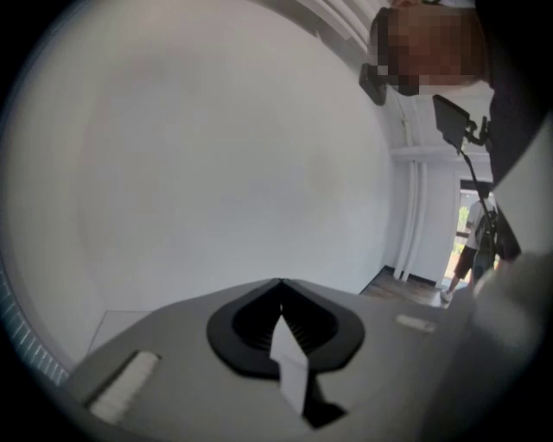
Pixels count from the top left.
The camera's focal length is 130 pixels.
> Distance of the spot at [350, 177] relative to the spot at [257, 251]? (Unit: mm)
Looks like 708 mm.
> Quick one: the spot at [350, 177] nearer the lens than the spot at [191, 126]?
No.
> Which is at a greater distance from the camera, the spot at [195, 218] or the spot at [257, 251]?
The spot at [257, 251], I'd say.
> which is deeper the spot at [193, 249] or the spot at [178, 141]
The more distant is the spot at [193, 249].
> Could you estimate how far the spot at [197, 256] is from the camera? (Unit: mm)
It's about 377 mm away.
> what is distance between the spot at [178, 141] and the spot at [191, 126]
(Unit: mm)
Around 57 mm.
